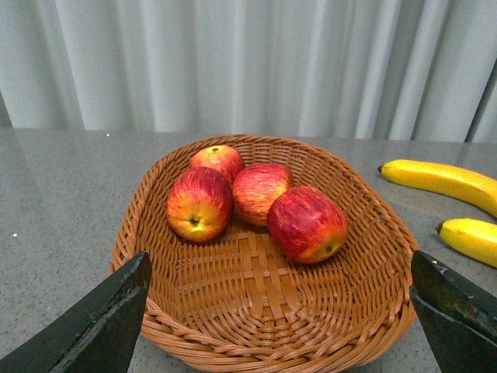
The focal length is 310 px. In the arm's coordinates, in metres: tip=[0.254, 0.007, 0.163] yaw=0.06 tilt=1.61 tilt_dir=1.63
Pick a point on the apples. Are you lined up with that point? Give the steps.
Apples: pixel (307, 224)
Going straight down, the gripper lands: below the picture
Gap right in the picture ≈ 0.043 m
Gap up in the picture ≈ 0.139 m
Picture right, in the arm's axes = (cos(yaw), sin(yaw)) = (cos(0.06), sin(0.06)) = (0.998, 0.060)
Picture up, in the arm's axes = (-sin(yaw), cos(yaw)) = (-0.060, 0.998)
Move = gap right × picture right + gap up × picture up = 0.043 × (0.998, 0.060) + 0.139 × (-0.060, 0.998) = (0.035, 0.141) m
Target = tip + move = (0.254, 0.007) + (0.035, 0.141) = (0.289, 0.148) m
Distance to move = √(0.035² + 0.141²) = 0.145 m
Lined up (within 0.02 m)? 0.145 ≥ 0.02, so no
